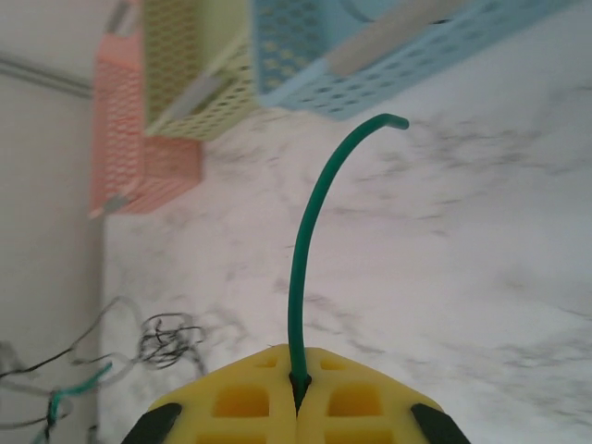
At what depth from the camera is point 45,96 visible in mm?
778

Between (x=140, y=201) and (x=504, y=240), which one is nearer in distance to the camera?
(x=504, y=240)

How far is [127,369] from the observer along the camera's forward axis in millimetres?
609

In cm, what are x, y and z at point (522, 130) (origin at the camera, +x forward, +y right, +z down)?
(20.5, 12.8, -5.3)

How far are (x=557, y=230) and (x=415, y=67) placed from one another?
0.416 ft

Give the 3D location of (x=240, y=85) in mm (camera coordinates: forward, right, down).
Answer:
(335, -52, -128)

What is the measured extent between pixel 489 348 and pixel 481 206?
0.083m

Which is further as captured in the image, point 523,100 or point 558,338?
point 523,100

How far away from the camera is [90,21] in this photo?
630 mm

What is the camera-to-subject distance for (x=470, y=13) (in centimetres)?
18.3

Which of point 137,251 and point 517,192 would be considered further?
point 137,251

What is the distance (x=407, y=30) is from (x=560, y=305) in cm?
15.9

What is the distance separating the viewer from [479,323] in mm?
214

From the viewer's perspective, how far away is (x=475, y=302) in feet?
0.710

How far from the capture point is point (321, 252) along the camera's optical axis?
1.018ft

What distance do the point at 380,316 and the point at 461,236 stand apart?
0.081 m

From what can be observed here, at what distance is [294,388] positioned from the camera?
70mm
